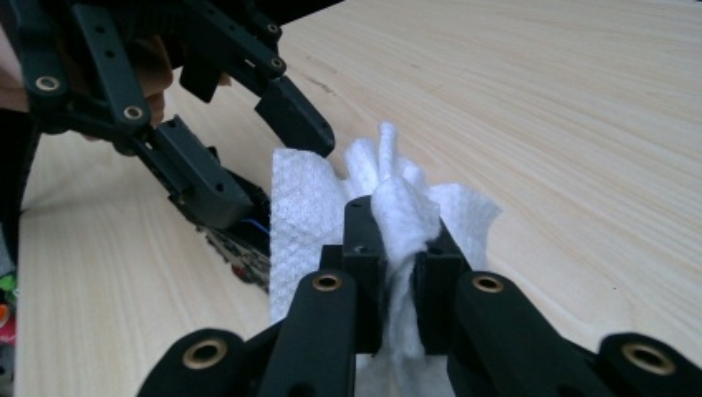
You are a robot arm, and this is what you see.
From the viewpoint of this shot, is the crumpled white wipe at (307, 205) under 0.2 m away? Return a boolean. True
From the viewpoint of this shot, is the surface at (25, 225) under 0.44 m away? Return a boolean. True
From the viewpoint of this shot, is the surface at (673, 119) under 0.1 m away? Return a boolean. False
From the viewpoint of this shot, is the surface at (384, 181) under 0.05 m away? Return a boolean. False
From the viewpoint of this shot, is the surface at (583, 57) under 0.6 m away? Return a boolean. True
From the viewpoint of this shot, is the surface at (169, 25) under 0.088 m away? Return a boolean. False
